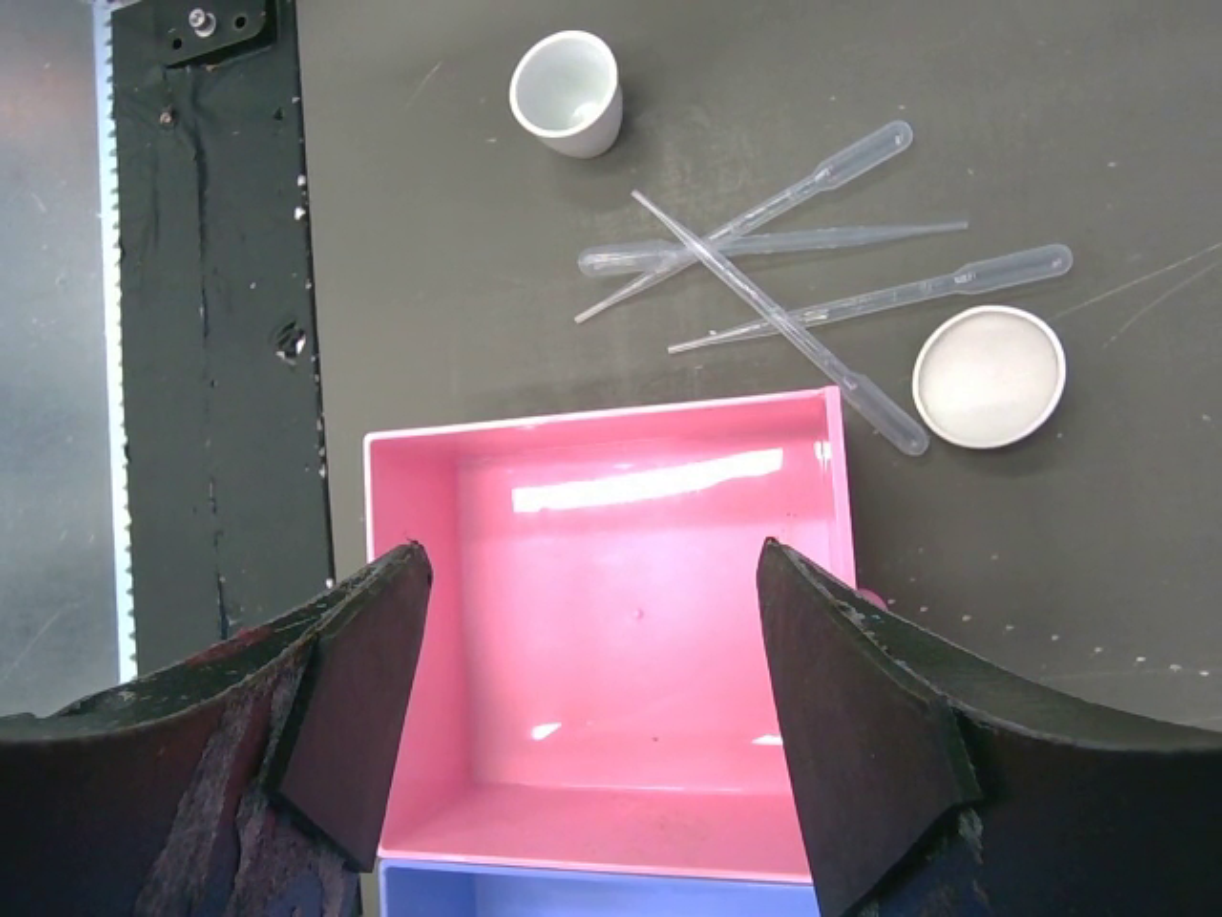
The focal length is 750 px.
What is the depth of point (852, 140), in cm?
30.6
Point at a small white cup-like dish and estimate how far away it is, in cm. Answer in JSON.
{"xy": [566, 100], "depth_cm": 32.3}
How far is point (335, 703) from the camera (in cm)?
9.7
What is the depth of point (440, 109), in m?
0.360
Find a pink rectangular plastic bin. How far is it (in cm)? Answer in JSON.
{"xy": [592, 726], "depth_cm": 31.2}
